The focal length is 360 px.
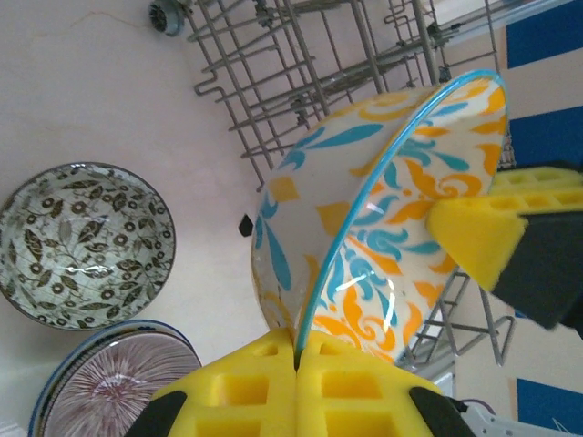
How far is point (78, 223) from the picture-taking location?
11.15 inches

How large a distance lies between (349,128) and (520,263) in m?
0.098

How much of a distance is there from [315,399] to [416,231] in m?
0.124

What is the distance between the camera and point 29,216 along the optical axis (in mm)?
252

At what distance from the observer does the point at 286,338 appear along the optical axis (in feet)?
0.280

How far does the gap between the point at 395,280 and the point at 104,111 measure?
0.280m

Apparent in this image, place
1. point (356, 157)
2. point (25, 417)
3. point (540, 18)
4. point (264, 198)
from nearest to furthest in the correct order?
point (356, 157) < point (264, 198) < point (25, 417) < point (540, 18)

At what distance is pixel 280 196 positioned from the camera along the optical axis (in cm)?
9.8

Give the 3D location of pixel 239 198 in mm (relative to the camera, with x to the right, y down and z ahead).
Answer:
(-60, -22, 404)

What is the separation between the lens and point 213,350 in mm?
375

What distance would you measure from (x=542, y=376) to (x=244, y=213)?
70.6 cm

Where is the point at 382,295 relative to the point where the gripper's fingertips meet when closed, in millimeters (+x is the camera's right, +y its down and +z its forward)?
(41, 2, 75)

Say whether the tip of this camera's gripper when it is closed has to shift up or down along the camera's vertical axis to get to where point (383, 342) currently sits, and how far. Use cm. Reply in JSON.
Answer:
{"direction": "down", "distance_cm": 2.1}

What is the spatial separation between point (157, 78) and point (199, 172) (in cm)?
9.8

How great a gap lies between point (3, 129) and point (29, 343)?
0.159 meters

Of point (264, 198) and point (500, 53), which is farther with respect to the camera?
point (500, 53)

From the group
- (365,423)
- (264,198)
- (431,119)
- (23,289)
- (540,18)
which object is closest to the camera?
(365,423)

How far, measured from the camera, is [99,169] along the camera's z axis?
0.255 metres

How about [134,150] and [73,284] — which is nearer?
[73,284]

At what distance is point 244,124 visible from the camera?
0.395 m

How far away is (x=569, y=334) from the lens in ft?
2.232

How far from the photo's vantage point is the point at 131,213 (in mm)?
298

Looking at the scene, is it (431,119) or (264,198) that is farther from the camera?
(431,119)

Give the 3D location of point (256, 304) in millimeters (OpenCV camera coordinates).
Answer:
(-41, 101, 417)

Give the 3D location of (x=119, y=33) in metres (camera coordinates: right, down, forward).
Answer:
(-0.154, -0.166, 0.318)

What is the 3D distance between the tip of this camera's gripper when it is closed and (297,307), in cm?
2.0

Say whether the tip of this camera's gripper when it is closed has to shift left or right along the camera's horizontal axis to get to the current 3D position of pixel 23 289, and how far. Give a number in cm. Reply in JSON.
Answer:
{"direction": "left", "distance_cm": 17.8}
